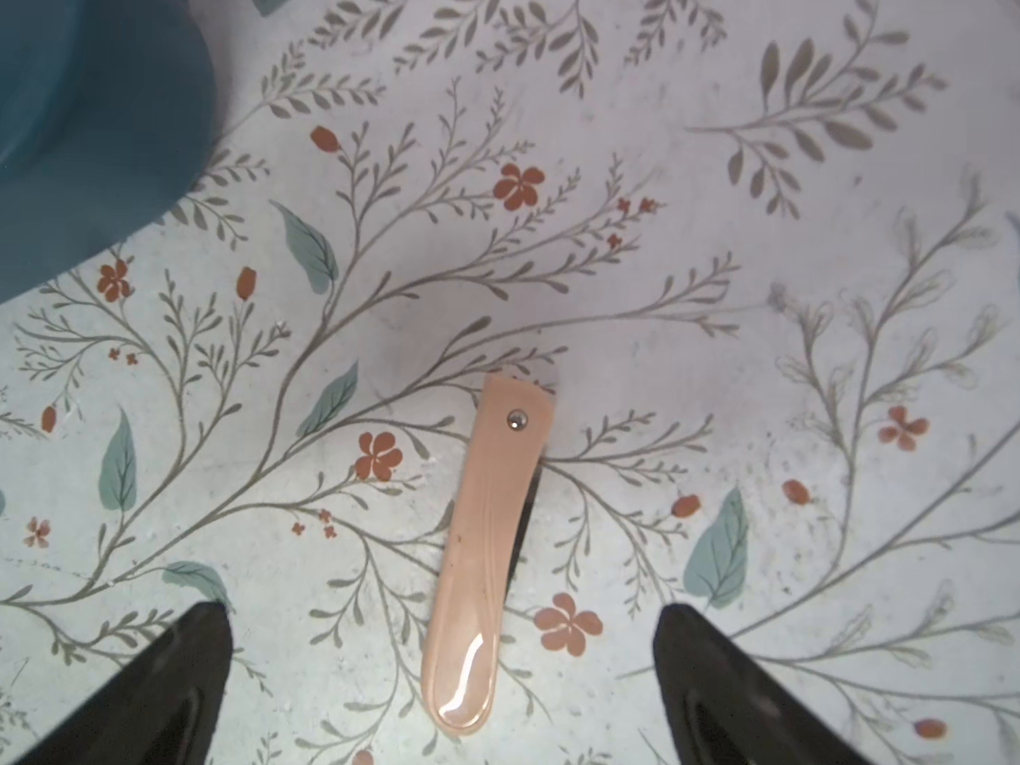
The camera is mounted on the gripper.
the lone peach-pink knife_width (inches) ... 0.8
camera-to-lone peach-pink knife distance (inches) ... 5.5
